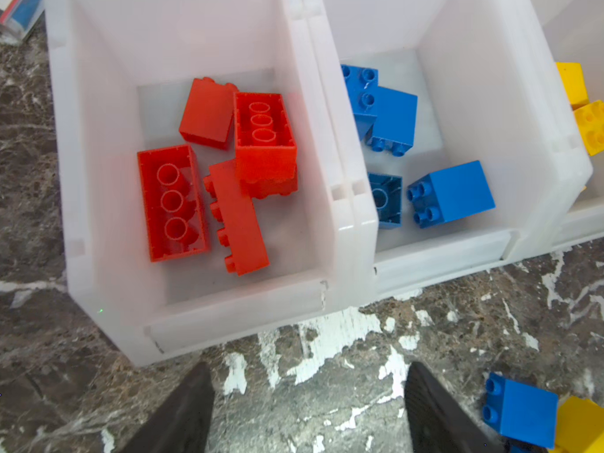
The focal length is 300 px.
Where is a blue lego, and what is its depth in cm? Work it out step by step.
Position in the image: (449, 195)
Endpoints: (441, 170), (456, 219)
Span in the image = √((456 - 441)² + (219 - 170)²) = 51 px
True span ≈ 3.1 cm
Distance = focal length × true span / span in the image = 300 × 3.1 / 51 = 18.2 cm
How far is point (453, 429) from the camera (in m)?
0.07
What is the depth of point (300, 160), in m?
0.18
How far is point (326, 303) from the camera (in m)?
0.17
